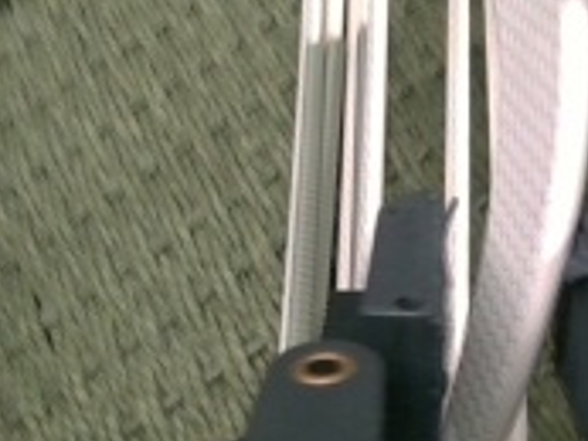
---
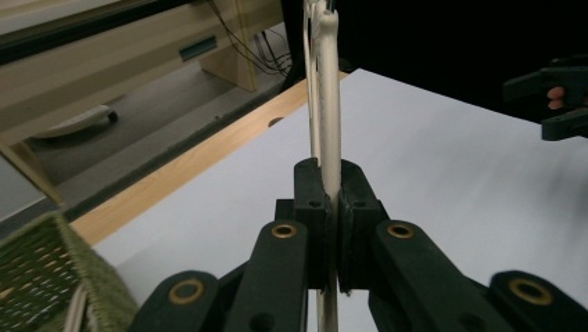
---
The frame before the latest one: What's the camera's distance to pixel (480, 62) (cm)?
22.3 centimetres.
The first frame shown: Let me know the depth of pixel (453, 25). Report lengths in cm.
23.1 centimetres.
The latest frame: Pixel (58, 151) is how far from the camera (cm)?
161.4 centimetres.
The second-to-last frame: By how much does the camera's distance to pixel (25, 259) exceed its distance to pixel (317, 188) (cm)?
3.4 centimetres.
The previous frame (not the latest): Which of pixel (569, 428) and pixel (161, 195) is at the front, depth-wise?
Pixel (569, 428).
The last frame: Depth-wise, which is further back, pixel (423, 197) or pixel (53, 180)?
Pixel (53, 180).
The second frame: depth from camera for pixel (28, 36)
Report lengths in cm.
82.2 centimetres.
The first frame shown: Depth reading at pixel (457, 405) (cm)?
9.0 centimetres.
